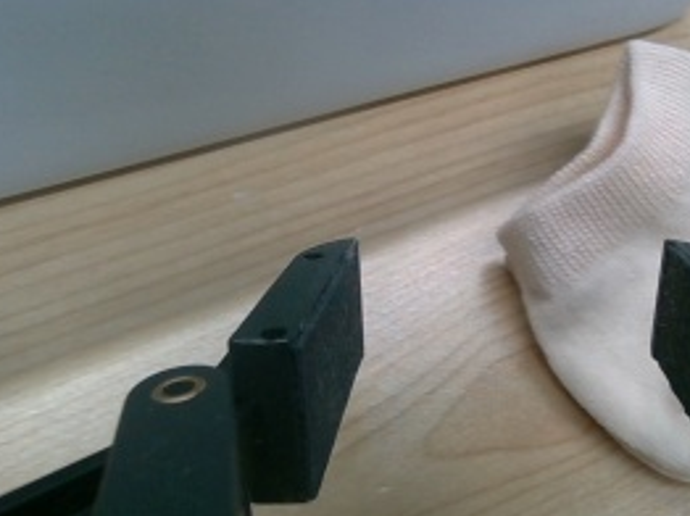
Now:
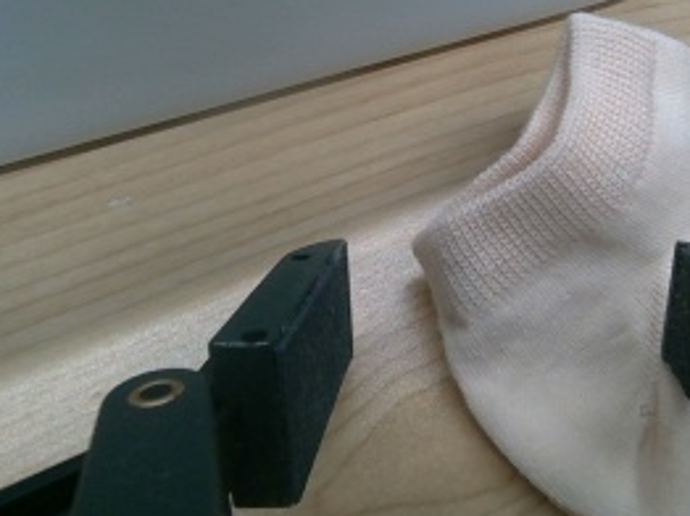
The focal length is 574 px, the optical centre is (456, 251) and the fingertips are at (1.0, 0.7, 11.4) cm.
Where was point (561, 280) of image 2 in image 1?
[627, 261]
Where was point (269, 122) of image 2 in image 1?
[362, 129]
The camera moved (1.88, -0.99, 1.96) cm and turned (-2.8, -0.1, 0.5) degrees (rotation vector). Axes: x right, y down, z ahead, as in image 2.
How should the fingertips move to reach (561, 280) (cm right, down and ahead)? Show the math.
In image 1: (627, 261)
Lens distortion: small
Without the rotation = (627, 261) rotated by (2.8, 0.1, -0.5) degrees = (628, 231)
Disparity in x = 628 − 561 = 67 px
Pixels from centre = 628 − 456 = 172 px
Depth = (focal length × move right − pixels from centre × move ahead) / disparity = (574 × 1.88 − 172 × 1.96) / 67 = (1079.12 − 337.12) / 67 = 742 / 67 = 11.1 cm
Right of the camera = (x − centre x) × depth / focal length = (561 − 456) × 11.1 / 574 = 2.0 cm
Down from the camera = (y − centre y) × depth / focal length = (280 − 251) × 11.1 / 574 = 0.6 cm
Offset = (right, down, depth) − fingertips = (2.0, 0.6, 11.1) − (1.0, 0.7, 11.4) = (1.0, -0.1, -0.3) cm
Would the fingertips close on that exact spot? yes
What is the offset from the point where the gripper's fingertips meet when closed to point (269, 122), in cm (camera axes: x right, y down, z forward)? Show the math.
In image 1: (362, 129)
Lens distortion: small
Without the rotation = (362, 129) rotated by (2.8, 0.1, -0.5) degrees = (361, 100)
Disparity in x = 361 − 269 = 92 px
Pixels from centre = 361 − 456 = -95 px
Depth = (focal length × move right − pixels from centre × move ahead) / disparity = (574 × 1.88 − (-95) × 1.96) / 92 = (1079.12 − (-186.2)) / 92 = 1265.32 / 92 = 13.8 cm
Right of the camera = (x − centre x) × depth / focal length = (269 − 456) × 13.8 / 574 = -4.5 cm
Down from the camera = (y − centre y) × depth / focal length = (122 − 251) × 13.8 / 574 = -3.1 cm
Offset = (right, down, depth) − fingertips = (-4.5, -3.1, 13.8) − (1.0, 0.7, 11.4) = (-5.5, -3.8, 2.4) cm
Would the fingertips close on that exact spot? no
